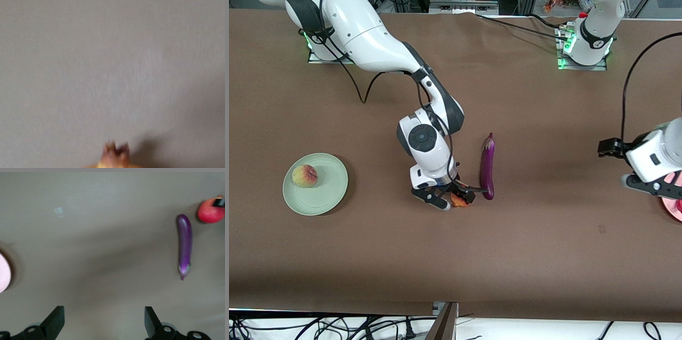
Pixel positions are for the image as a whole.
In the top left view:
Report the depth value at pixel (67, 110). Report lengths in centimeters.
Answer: 21.2 centimetres.
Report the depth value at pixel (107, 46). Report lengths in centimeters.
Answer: 20.1 centimetres.
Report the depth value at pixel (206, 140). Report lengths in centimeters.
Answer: 17.7 centimetres.
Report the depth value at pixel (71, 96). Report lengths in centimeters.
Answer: 21.1 centimetres.
